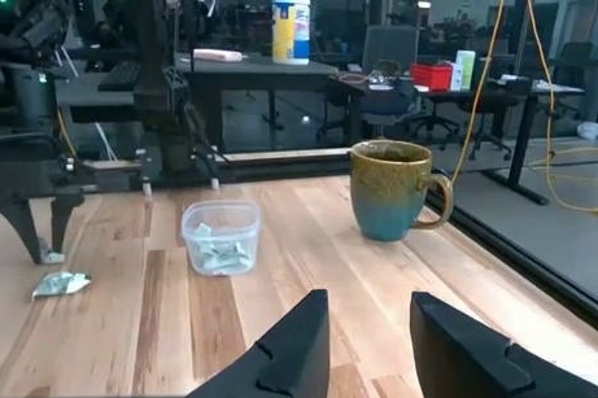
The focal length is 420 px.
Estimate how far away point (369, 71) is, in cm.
283.1
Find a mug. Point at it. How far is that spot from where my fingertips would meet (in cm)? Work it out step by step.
Where the fingertips would meet: at (375, 307), depth ≈ 10.9 cm
Mug: at (393, 176), depth ≈ 48.8 cm
Ahead = object depth − fingertip depth = 48.8 − 10.9 = 37.9 cm
Right of the fingertips ≈ 5.8 cm
Down from the fingertips ≈ -8.6 cm
Distance = √(ahead² + right² + down²) = √(37.9² + 5.8² + (-8.6)²) = 39.3 cm
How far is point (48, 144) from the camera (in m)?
0.398
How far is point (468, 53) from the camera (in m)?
2.511
